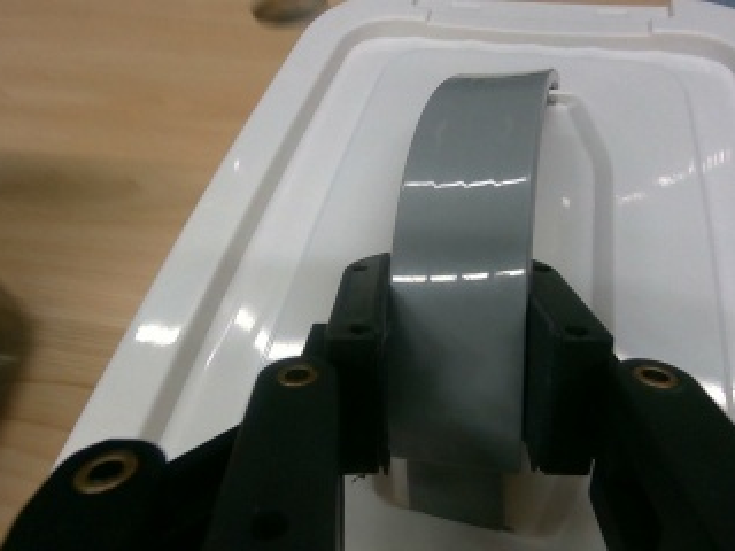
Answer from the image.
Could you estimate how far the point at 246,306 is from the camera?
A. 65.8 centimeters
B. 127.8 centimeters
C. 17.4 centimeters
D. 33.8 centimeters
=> C.
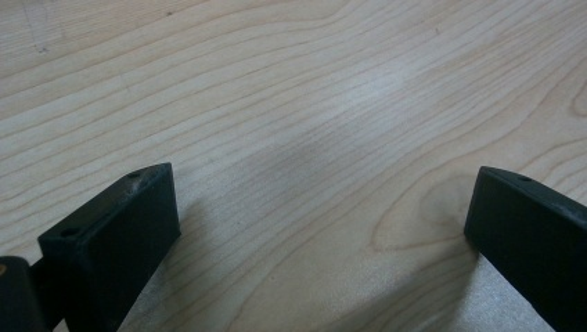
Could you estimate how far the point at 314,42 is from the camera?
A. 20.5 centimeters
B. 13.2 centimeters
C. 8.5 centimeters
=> B.
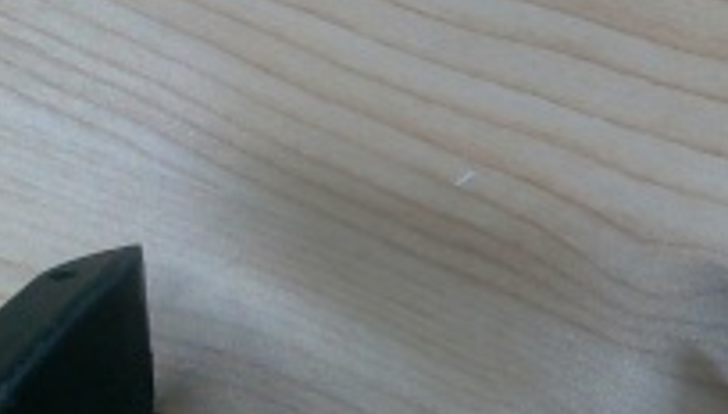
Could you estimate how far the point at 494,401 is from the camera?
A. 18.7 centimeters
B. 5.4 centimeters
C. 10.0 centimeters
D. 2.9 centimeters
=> C.
